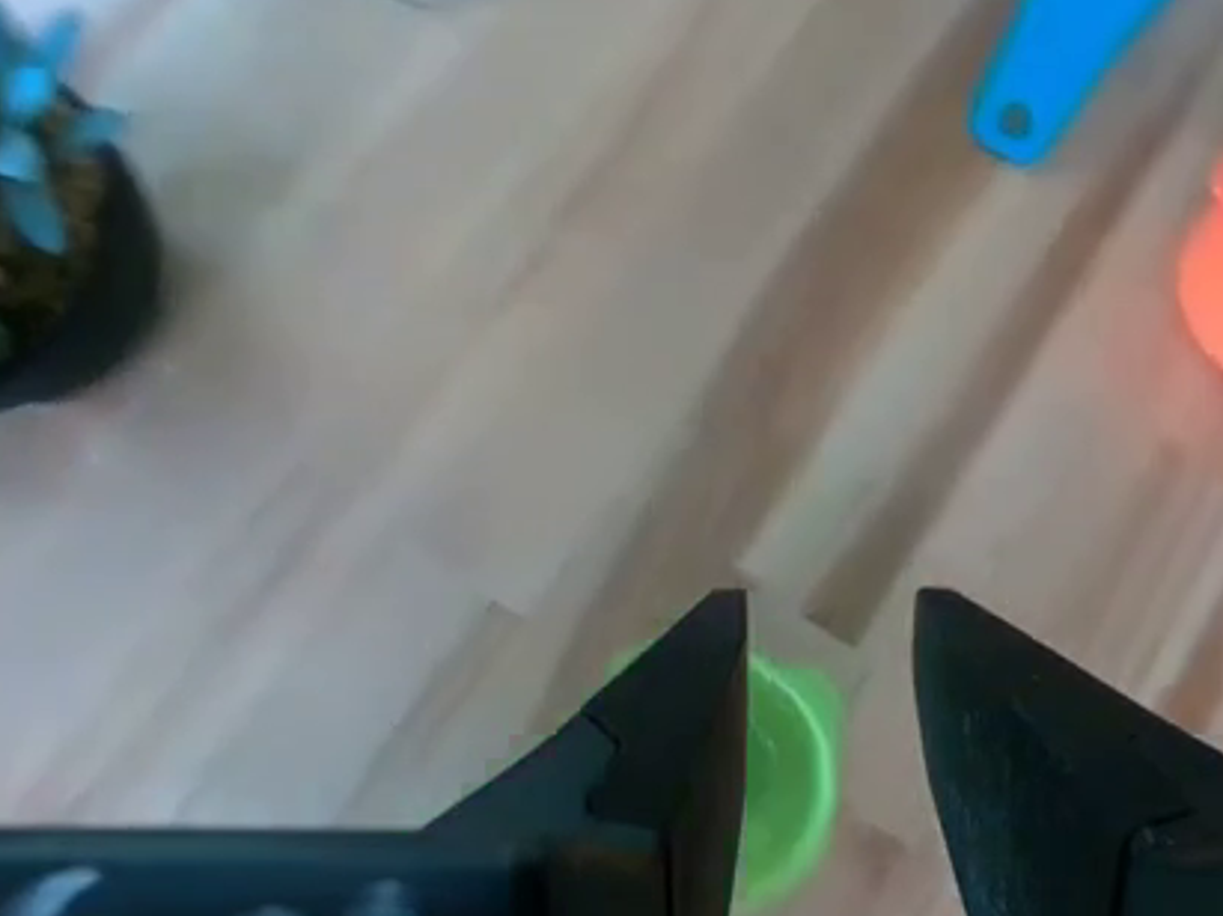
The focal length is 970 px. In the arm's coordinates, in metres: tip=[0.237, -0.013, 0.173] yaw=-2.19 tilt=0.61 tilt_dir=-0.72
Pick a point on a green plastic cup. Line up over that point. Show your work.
Green plastic cup: pixel (784, 780)
Going straight down, the gripper lands at: (748, 692)
Gap right in the image ≈ 0.007 m
Gap up in the image ≈ -0.024 m
Image right, in the arm's axes = (cos(yaw), sin(yaw)) = (cos(-2.19), sin(-2.19)) = (-0.580, -0.814)
Image up, in the arm's axes = (-sin(yaw), cos(yaw)) = (0.814, -0.580)
Move = gap right * image right + gap up * image up = 0.007 * (-0.580, -0.814) + (-0.024) * (0.814, -0.580) = (-0.024, 0.008) m
Goal = tip + move = (0.237, -0.013) + (-0.024, 0.008) = (0.213, -0.005) m
Length of the move = sqrt((-0.024)^2 + 0.008^2) = 0.025 m
Lined up before the move (within 0.02 m)? 0.025 >= 0.02, so no
